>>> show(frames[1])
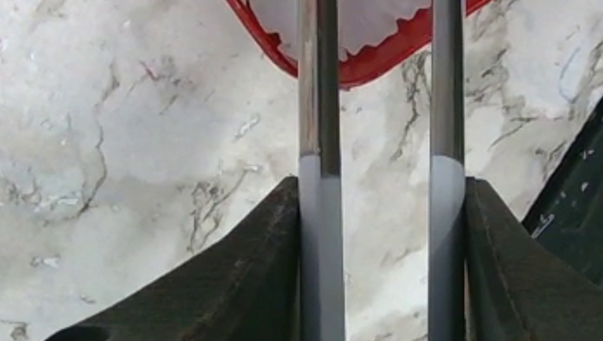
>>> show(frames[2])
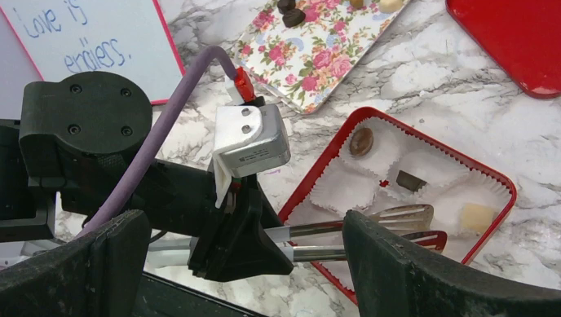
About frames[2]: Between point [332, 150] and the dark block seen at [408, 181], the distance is 9.3 cm.
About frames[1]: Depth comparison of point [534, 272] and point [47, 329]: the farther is point [47, 329].
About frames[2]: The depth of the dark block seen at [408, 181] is 40.0 cm.
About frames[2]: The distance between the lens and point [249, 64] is 59.5 cm.
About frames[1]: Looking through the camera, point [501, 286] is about 8.9 cm away.
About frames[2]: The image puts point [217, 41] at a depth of 65.4 cm.
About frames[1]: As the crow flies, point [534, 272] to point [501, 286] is 0.7 cm.
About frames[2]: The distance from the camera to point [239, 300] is 47.3 cm.
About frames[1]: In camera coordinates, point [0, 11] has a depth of 23.3 cm.
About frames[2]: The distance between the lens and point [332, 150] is 43.3 cm.
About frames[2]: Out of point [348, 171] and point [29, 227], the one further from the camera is point [348, 171].
